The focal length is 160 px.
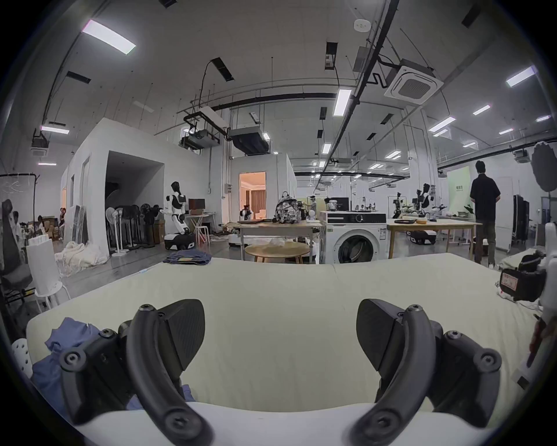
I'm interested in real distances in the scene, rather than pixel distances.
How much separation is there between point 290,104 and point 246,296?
725.2 centimetres

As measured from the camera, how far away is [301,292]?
0.602m

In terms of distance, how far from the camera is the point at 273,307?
0.501m

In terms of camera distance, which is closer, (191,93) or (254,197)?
(191,93)

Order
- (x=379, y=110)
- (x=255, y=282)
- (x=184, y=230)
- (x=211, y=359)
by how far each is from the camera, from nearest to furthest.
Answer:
(x=211, y=359), (x=255, y=282), (x=184, y=230), (x=379, y=110)

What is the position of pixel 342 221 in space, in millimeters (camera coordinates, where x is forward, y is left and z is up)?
(1375, -557, 21)

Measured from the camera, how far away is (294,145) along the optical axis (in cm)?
870.0

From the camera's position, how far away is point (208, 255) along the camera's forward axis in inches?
38.83

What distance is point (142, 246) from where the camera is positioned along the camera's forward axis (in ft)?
11.123

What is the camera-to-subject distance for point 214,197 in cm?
593.4

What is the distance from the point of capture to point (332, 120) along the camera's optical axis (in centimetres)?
676.6

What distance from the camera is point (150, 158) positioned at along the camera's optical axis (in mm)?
3417

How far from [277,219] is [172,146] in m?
4.826

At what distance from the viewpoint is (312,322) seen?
0.415 metres

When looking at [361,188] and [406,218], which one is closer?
[406,218]

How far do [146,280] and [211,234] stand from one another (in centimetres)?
520.4

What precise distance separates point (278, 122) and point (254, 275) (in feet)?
27.239

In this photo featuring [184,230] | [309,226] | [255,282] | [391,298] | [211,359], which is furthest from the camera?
[184,230]

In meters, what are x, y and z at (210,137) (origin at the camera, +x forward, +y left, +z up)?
(4.974, 2.398, 3.013)

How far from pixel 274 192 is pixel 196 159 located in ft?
10.896

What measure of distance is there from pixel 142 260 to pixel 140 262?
8.2 centimetres

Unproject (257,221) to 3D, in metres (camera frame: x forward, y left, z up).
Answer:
(1.812, 0.234, 0.027)

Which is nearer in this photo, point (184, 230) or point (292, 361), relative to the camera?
point (292, 361)
